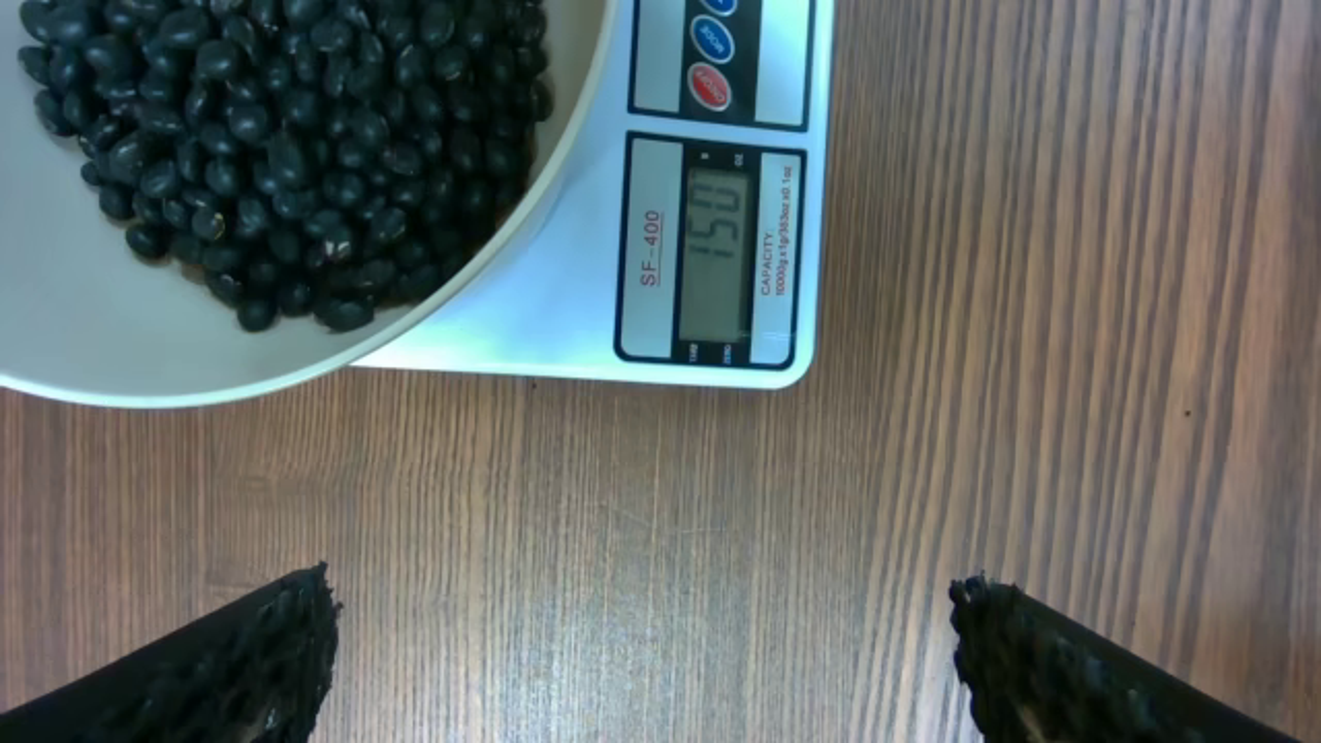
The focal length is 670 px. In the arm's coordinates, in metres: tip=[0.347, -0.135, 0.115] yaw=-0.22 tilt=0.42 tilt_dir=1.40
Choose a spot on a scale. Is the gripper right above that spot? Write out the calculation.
Scale: at (653, 292)
Spot straight below the gripper: (665, 464)
Gap right in the image ≈ -0.004 m
Gap up in the image ≈ 0.054 m
Image right, in the arm's axes = (cos(yaw), sin(yaw)) = (cos(-0.22), sin(-0.22)) = (0.976, -0.218)
Image up, in the arm's axes = (-sin(yaw), cos(yaw)) = (0.218, 0.976)
Move = gap right × image right + gap up × image up = -0.004 × (0.976, -0.218) + 0.054 × (0.218, 0.976) = (0.008, 0.054) m
Target = tip + move = (0.347, -0.135) + (0.008, 0.054) = (0.355, -0.081) m
Length of the move = √(0.008² + 0.054²) = 0.055 m
Lined up (within 0.02 m)? 0.055 ≥ 0.02, so no
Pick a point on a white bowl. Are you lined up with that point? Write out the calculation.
White bowl: at (120, 339)
Spot straight below the gripper: (665, 464)
Gap right in the image ≈ -0.119 m
Gap up in the image ≈ 0.038 m
Image right, in the arm's axes = (cos(yaw), sin(yaw)) = (cos(-0.22), sin(-0.22)) = (0.976, -0.218)
Image up, in the arm's axes = (-sin(yaw), cos(yaw)) = (0.218, 0.976)
Move = gap right × image right + gap up × image up = -0.119 × (0.976, -0.218) + 0.038 × (0.218, 0.976) = (-0.108, 0.063) m
Target = tip + move = (0.347, -0.135) + (-0.108, 0.063) = (0.239, -0.072) m
Length of the move = √((-0.108)² + 0.063²) = 0.125 m
Lined up (within 0.02 m)? 0.125 ≥ 0.02, so no
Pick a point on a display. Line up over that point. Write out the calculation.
Display: at (713, 308)
Spot straight below the gripper: (665, 464)
Gap right in the image ≈ 0.013 m
Gap up in the image ≈ 0.050 m
Image right, in the arm's axes = (cos(yaw), sin(yaw)) = (cos(-0.22), sin(-0.22)) = (0.976, -0.218)
Image up, in the arm's axes = (-sin(yaw), cos(yaw)) = (0.218, 0.976)
Move = gap right × image right + gap up × image up = 0.013 × (0.976, -0.218) + 0.050 × (0.218, 0.976) = (0.024, 0.046) m
Target = tip + move = (0.347, -0.135) + (0.024, 0.046) = (0.371, -0.089) m
Length of the move = √(0.024² + 0.046²) = 0.052 m
Lined up before moving (within 0.02 m)? 0.052 ≥ 0.02, so no
